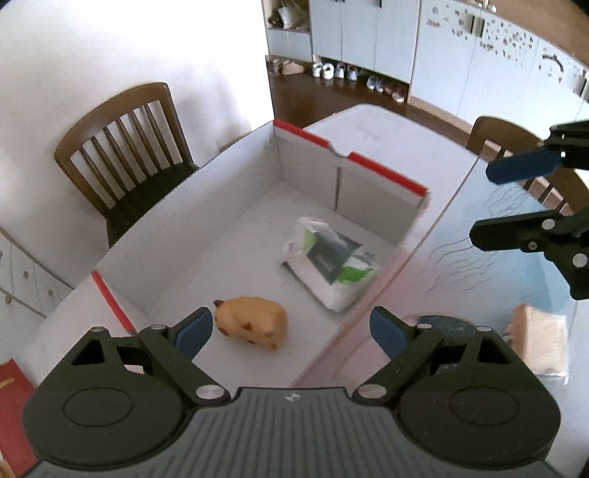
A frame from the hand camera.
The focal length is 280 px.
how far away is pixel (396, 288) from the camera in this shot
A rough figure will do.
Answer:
29 centimeters.
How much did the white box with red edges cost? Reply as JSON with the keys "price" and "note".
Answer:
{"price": null, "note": "The price can't be told from the photo."}
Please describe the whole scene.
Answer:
A white open box with red strips on its edges sits on a table, holding a brownish-orange rounded object and a white plastic packet with dark and green markings. Black gripper parts fill the bottom of the view, and another black gripper reaches in from the right. Behind the table are wooden chairs, white cabinets and a row of shoes on a dark floor.
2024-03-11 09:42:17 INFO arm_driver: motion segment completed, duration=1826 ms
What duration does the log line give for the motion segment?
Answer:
1826 ms
